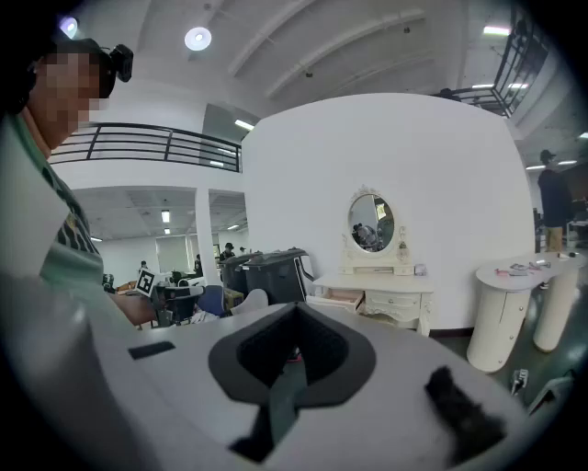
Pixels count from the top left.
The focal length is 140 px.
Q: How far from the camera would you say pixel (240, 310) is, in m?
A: ~1.192 meters
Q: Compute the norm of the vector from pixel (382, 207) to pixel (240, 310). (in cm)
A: ~169.7 centimeters
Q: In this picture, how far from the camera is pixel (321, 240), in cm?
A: ~169.3 centimeters
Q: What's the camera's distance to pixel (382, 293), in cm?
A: ~88.2 centimeters
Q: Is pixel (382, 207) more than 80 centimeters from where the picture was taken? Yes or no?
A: yes
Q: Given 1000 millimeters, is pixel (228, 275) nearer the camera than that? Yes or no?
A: no
